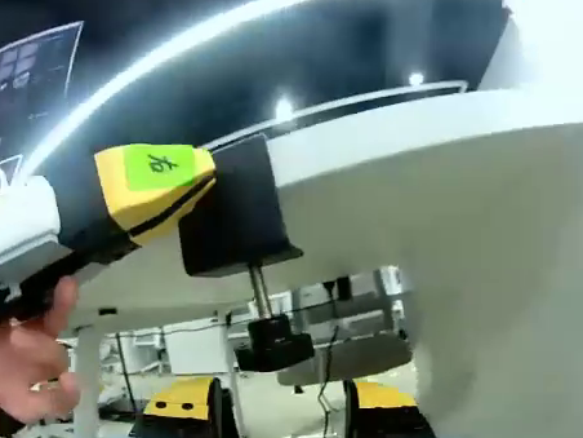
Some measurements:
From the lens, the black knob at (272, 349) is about 11.3 cm away.
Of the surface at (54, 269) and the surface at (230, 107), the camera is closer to the surface at (54, 269).
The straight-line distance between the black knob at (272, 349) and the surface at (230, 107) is 324.0 cm.
